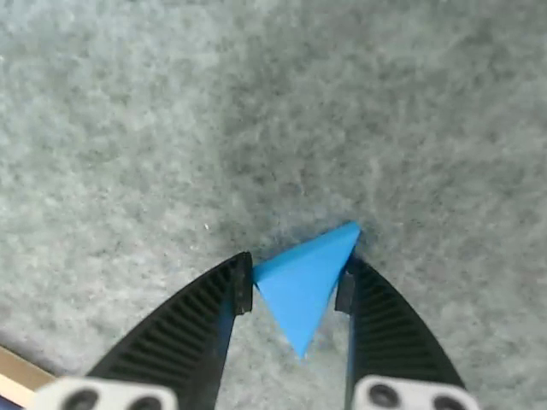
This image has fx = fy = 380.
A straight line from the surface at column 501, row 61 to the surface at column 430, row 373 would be 7.7 centimeters long.
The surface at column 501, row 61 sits 9.7 centimeters from the camera.
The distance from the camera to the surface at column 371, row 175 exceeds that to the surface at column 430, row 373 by 3.0 centimeters.
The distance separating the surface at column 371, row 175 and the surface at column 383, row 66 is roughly 2.9 centimeters.
